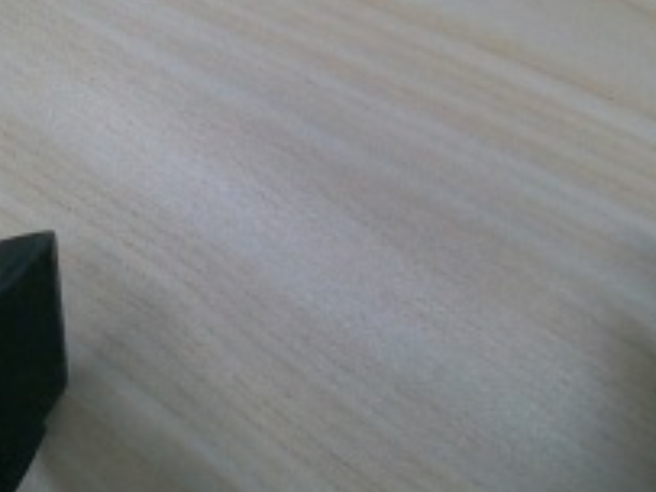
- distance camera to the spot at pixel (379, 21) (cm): 13.2
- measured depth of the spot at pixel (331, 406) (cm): 10.1
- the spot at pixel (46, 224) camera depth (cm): 11.2
